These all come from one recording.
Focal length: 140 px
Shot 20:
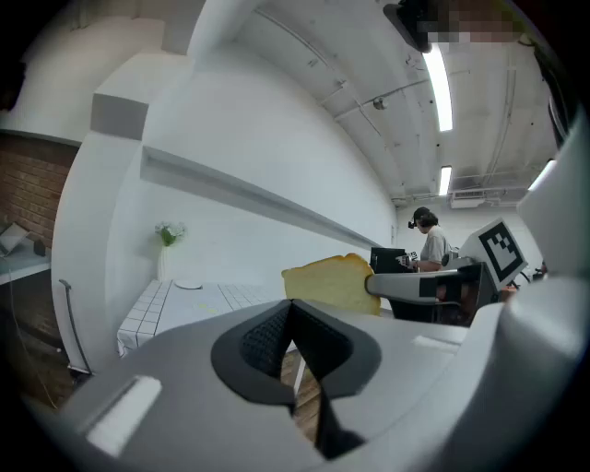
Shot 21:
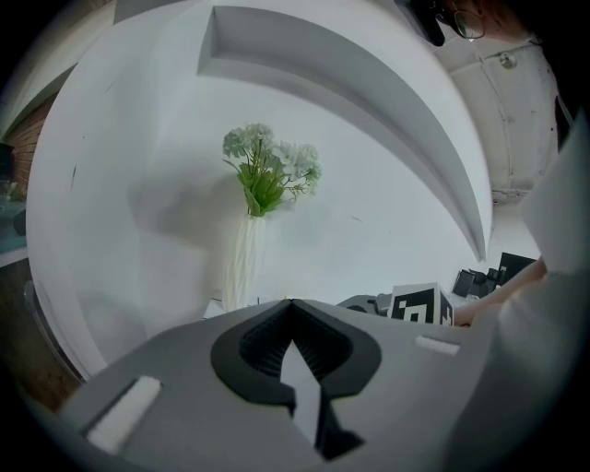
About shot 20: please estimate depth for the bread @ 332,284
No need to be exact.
about 172mm
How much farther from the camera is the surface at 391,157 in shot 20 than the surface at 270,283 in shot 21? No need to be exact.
1864mm
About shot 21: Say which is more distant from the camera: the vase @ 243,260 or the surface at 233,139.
the vase @ 243,260
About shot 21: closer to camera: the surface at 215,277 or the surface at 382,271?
the surface at 215,277
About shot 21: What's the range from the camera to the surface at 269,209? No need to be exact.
about 262mm
